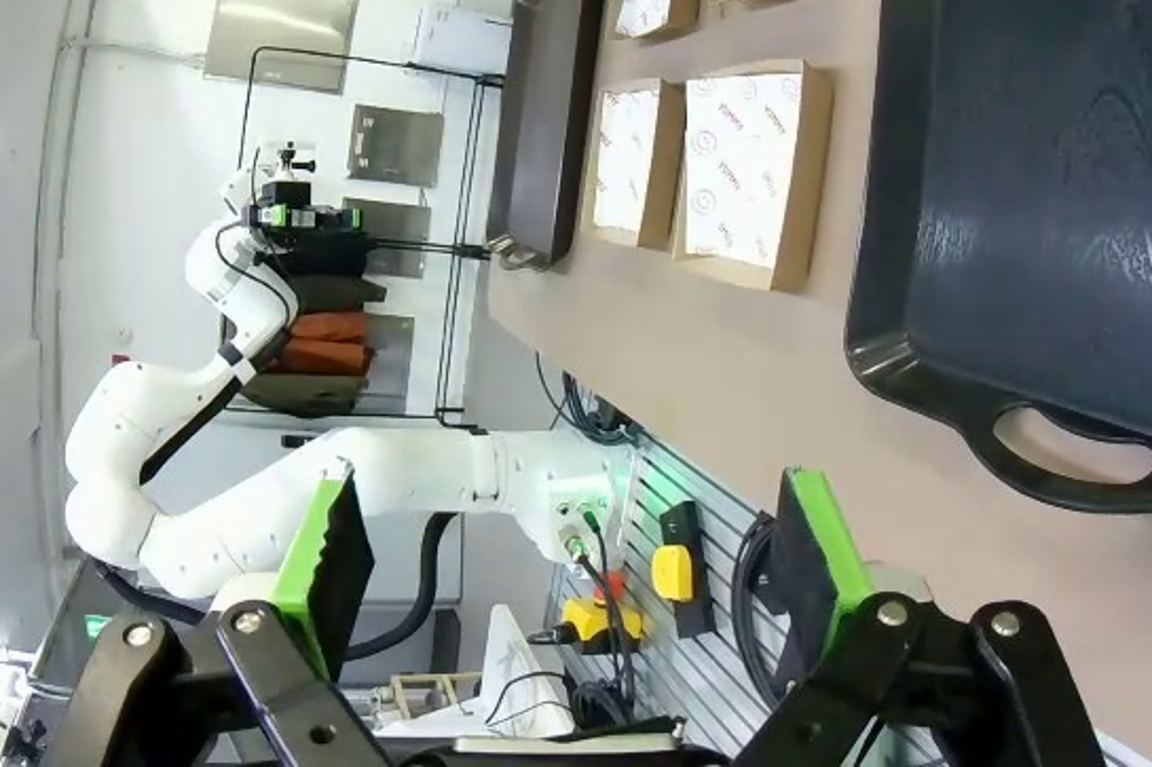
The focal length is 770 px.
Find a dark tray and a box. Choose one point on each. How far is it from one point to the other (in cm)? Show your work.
Dark tray: at (1041, 269), depth ≈ 29.6 cm
Box: at (783, 239), depth ≈ 46.3 cm
Gap across the image ≈ 7.8 cm
Depth gap = 46.3 - 29.6 = 16.7 cm
Distance = √(gap across the image² + depth gap²) = √(7.8² + 16.7²) = 18.4 cm
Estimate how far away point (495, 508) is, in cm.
98.2
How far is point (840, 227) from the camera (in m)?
0.440
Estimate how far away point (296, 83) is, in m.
4.026
